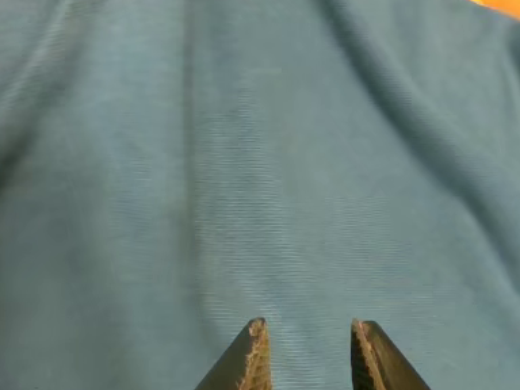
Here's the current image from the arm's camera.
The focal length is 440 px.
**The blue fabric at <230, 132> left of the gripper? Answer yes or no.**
yes

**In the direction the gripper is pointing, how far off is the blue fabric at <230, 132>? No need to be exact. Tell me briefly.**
The gripper's remaining advance to be level with the blue fabric at <230, 132> is 3 inches.

